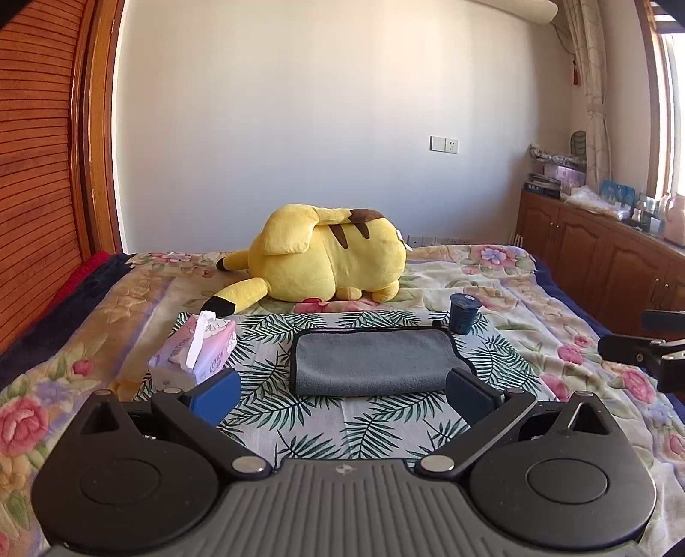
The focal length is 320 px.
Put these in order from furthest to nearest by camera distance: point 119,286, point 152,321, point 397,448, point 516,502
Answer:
point 119,286
point 152,321
point 397,448
point 516,502

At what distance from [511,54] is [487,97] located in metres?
0.370

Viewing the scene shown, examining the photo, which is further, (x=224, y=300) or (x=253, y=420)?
(x=224, y=300)

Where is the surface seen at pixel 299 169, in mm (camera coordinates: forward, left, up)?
(1492, 234, 633)

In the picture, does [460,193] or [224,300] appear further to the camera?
[460,193]

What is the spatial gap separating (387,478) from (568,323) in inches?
32.24

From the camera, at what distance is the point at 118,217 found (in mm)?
1409

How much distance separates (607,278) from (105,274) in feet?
5.863

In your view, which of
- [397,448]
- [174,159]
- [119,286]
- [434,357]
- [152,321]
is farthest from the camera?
[174,159]

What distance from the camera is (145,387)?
0.392 metres

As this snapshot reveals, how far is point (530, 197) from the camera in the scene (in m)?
1.563

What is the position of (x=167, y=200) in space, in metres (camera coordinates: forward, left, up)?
(1.461, 0.954, 0.513)

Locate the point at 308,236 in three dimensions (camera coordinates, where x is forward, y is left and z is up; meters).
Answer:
(0.662, 0.079, 0.126)

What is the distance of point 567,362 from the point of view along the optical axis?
515mm

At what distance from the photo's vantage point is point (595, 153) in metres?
1.180

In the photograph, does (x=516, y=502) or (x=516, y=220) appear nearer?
(x=516, y=502)

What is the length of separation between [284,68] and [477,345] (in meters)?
1.487

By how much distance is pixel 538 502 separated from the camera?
0.140 ft

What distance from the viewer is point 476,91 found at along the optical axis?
1369 mm

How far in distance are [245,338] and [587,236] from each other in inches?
57.98

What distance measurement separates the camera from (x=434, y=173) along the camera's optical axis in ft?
5.132

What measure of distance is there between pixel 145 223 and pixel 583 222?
2257 mm

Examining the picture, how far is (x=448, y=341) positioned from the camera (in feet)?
1.766
